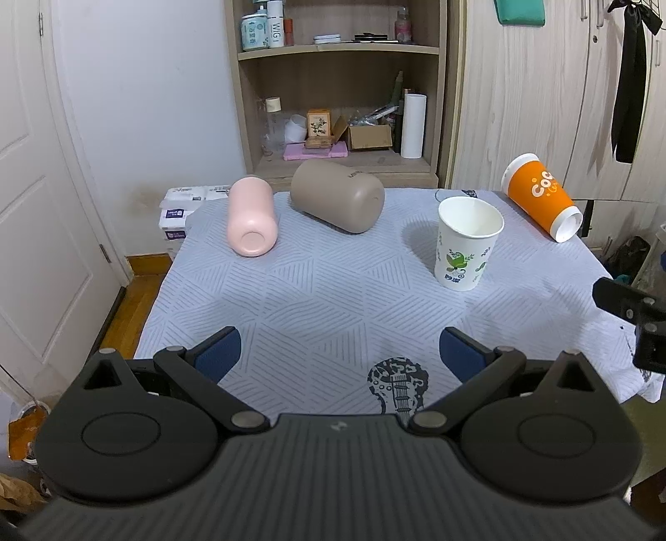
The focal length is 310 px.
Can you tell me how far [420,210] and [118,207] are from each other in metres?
1.309

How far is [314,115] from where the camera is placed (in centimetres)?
84.9

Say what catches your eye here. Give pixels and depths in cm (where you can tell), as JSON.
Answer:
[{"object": "taupe cup", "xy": [338, 196], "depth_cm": 35.7}, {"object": "orange paper cup", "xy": [541, 203], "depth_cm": 38.0}, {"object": "white door", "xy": [38, 187]}, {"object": "light blue cloth", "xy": [333, 300], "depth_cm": 30.8}, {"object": "pink cup", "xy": [251, 217], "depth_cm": 33.2}]

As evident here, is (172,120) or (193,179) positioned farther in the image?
(193,179)

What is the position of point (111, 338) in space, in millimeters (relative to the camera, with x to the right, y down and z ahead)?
(-1020, 366, 1094)

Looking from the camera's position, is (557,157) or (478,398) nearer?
(478,398)

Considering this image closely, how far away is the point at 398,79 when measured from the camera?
32.78 inches

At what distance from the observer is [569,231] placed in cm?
36.8

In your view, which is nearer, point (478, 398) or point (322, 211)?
point (478, 398)

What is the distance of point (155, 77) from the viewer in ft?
2.700

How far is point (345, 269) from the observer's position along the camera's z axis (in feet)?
1.128

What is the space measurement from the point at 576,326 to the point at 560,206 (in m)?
0.184

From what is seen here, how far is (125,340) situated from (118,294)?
28.8cm

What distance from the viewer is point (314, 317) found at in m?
0.292

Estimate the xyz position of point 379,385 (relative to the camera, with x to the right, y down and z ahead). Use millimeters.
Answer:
(34, 102, 233)

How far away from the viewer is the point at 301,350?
10.33 inches

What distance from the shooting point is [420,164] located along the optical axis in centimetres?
78.8

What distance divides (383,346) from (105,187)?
1369mm
